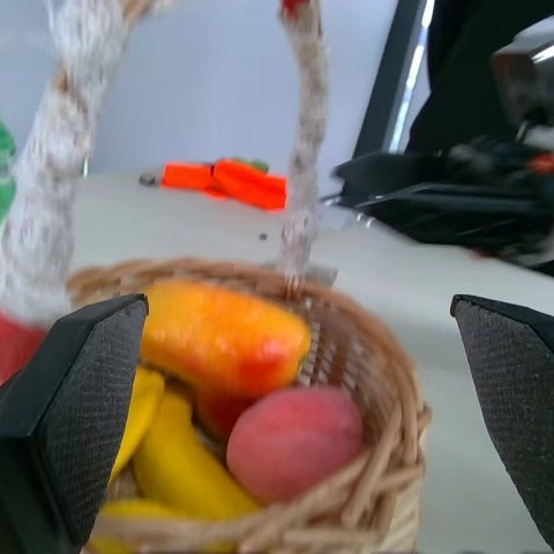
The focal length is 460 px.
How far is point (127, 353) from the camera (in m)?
0.091
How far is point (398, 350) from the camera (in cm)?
20.7
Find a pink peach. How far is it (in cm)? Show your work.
Position in the image: (296, 441)
Edge pixels: (236, 477), (351, 401)
Size in the image = sqrt((351 - 236)**2 + (477 - 401)**2) = 138 px
Real size ~ 6.4 cm
Distance = focal length * real size / size in the image = 460 * 6.4 / 138 = 21.3 cm
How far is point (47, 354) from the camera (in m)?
0.069
